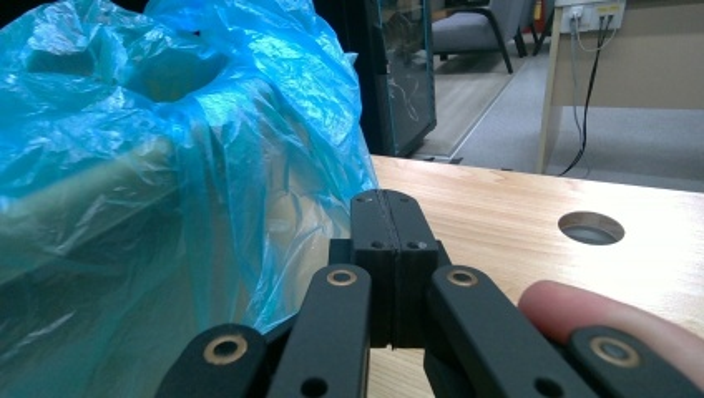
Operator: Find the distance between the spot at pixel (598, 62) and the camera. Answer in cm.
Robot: I'd estimate 123.0 cm.
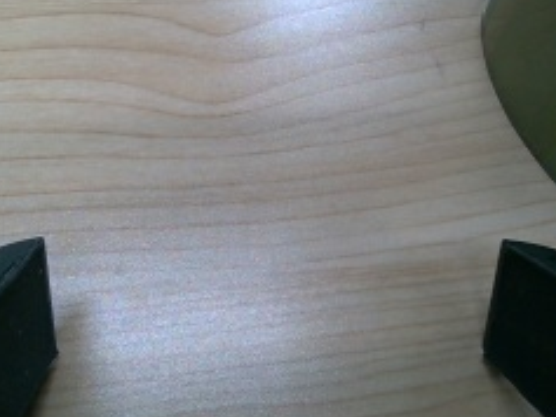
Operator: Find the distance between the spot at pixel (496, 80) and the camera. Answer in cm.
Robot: I'd estimate 14.0 cm.
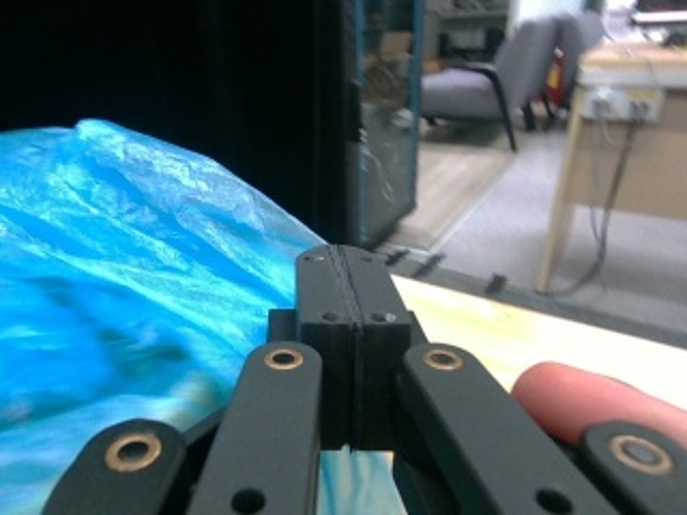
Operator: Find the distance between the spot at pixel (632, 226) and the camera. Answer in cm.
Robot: I'd estimate 210.6 cm.
